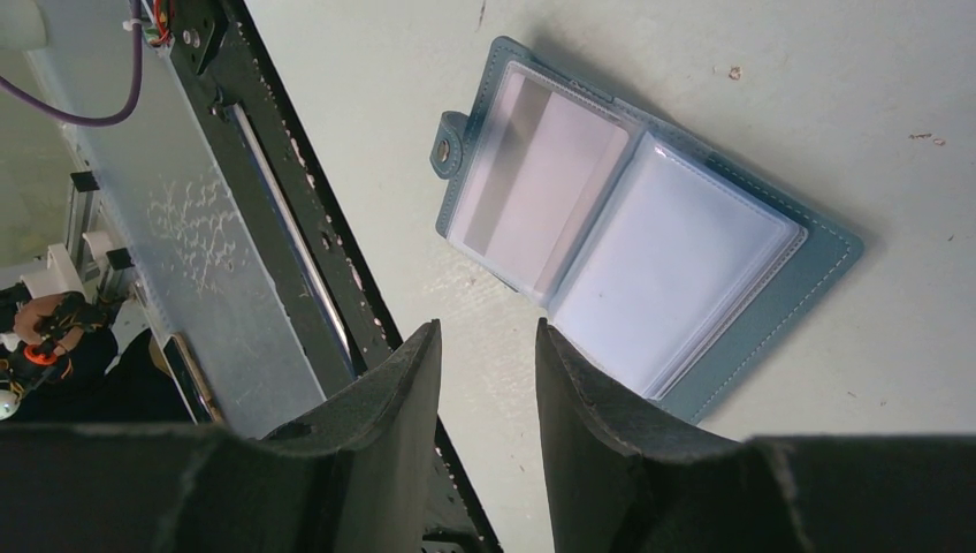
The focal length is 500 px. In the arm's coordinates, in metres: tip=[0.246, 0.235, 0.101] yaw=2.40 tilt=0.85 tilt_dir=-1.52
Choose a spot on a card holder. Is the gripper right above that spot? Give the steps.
Card holder: at (676, 262)
Where the gripper would land: (606, 268)
Error right in the picture ≈ 0.028 m
Error up in the picture ≈ 0.008 m
Picture right, in the arm's axes = (cos(yaw), sin(yaw)) = (cos(2.40), sin(2.40)) = (-0.737, 0.675)
Picture up, in the arm's axes = (-sin(yaw), cos(yaw)) = (-0.675, -0.737)
Move = error right × picture right + error up × picture up = 0.028 × (-0.737, 0.675) + 0.008 × (-0.675, -0.737) = (-0.026, 0.013) m
Goal = tip + move = (0.246, 0.235) + (-0.026, 0.013) = (0.220, 0.248) m
Distance to move = √((-0.026)² + 0.013²) = 0.029 m
Lined up (within 0.02 m)? 0.029 ≥ 0.02, so no
